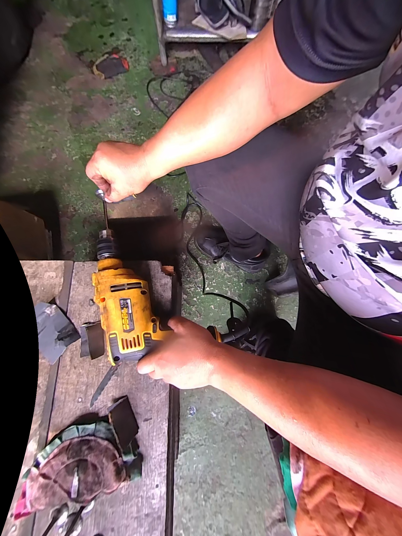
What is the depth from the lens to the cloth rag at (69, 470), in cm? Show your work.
Edges: (13, 519), (142, 455)
Real size across the view ≈ 23.0 cm
Apparent size = sqrt((142 - 13)^2 + (519 - 455)^2) = 144 px
Focal length ≈ 180 px
Distance from the camera = focal length * real size / apparent size = 180 * 23.0 / 144 = 28.8 cm
